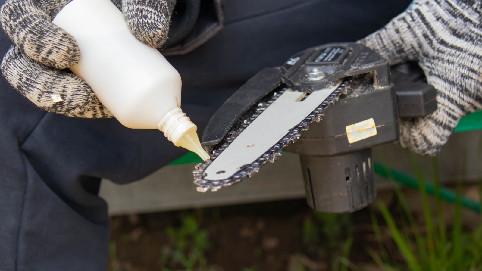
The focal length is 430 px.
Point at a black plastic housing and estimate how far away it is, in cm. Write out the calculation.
Pixel: (329, 137)
Opposite edges: (201, 141), (435, 102)
Size in pixels = √((435 − 201)² + (141 − 102)²) = 237 px
Real size ≈ 21.4 cm
Depth = focal length × real size ÷ size in pixels = 430 × 21.4 ÷ 237 = 38.8 cm
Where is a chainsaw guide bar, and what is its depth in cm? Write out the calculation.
Pixel: (281, 110)
Opposite edges: (194, 174), (365, 47)
Size in pixels = √((365 − 194)² + (174 − 47)²) = 213 px
Real size ≈ 17.6 cm
Depth = focal length × real size ÷ size in pixels = 430 × 17.6 ÷ 213 = 35.5 cm
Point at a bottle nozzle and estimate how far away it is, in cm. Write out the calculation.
Pixel: (182, 131)
Opposite edges: (166, 113), (207, 159)
Size in pixels = √((207 − 166)² + (159 − 113)²) = 62 px
Real size ≈ 4.7 cm
Depth = focal length × real size ÷ size in pixels = 430 × 4.7 ÷ 62 = 32.6 cm
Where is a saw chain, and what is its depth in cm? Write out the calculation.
Pixel: (272, 150)
Opposite edges: (197, 185), (355, 76)
Size in pixels = √((355 − 197)² + (185 − 76)²) = 192 px
Real size ≈ 13.6 cm
Depth = focal length × real size ÷ size in pixels = 430 × 13.6 ÷ 192 = 30.5 cm
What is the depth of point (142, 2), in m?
0.343
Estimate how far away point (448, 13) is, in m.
0.416
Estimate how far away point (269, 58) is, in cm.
49.5
